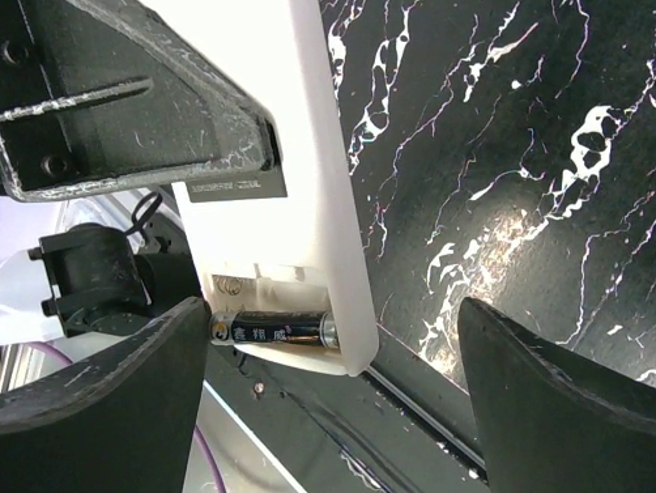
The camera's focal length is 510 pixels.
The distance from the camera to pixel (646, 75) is 28.0 centimeters.
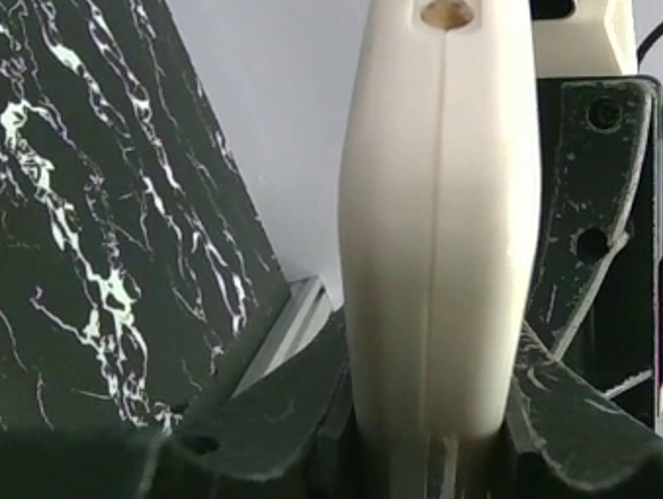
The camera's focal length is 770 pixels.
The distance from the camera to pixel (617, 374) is 19.6 centimeters.
